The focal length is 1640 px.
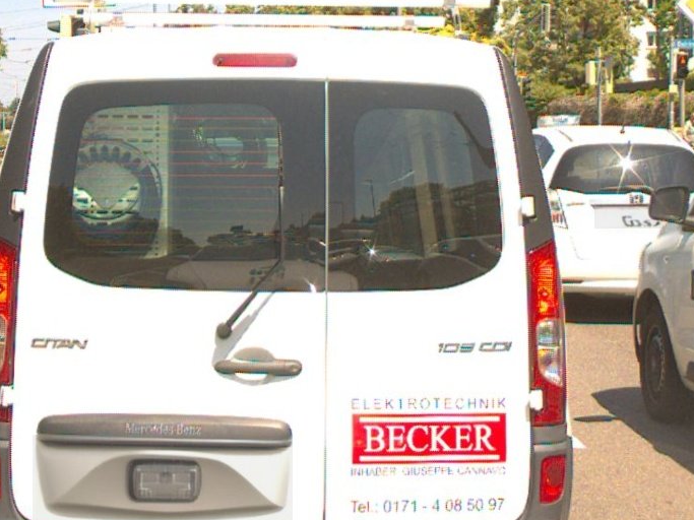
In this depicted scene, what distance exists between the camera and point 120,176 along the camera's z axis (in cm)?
475

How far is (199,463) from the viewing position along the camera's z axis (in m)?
4.30

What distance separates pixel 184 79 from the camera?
4.43 meters

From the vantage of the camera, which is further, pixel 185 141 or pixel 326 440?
pixel 185 141

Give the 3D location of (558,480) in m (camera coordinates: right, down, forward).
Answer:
(0.53, 0.53, 4.27)

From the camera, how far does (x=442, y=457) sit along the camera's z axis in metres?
4.44

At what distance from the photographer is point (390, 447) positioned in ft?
14.6

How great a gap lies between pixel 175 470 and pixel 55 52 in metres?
1.10

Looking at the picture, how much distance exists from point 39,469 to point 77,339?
34 centimetres

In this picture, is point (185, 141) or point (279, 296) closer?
point (279, 296)

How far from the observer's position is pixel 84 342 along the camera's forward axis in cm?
437

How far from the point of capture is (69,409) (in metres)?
4.43

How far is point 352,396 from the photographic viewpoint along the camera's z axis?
4445mm

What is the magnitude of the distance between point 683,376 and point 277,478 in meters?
4.68

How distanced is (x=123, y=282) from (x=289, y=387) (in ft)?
1.70

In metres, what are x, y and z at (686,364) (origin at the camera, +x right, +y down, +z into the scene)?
(1.73, 0.50, 8.56)

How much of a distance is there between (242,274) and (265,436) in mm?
415

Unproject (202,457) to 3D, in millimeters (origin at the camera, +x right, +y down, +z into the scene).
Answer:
(-379, 491, 4323)

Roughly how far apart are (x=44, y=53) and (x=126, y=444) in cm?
103

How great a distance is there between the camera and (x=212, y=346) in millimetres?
4421

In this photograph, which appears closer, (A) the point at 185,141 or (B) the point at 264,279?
(B) the point at 264,279
